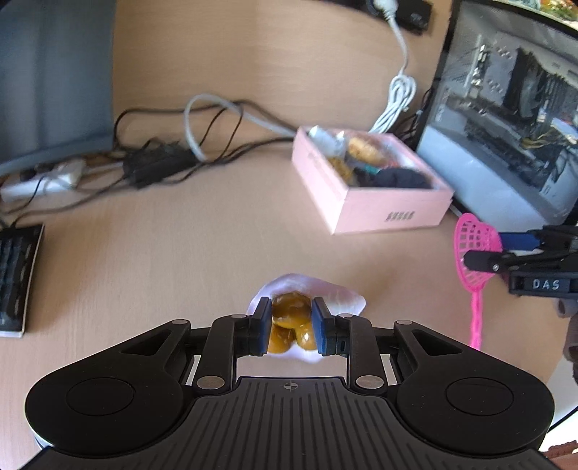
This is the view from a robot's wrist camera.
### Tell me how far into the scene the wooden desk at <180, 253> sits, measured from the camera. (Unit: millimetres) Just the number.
281

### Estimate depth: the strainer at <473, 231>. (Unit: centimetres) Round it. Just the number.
22

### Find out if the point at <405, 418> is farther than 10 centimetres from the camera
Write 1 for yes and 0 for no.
0

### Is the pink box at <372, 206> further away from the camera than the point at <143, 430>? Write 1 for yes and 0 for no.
1

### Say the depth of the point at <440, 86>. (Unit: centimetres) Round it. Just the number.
39

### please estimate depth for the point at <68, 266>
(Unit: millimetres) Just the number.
232

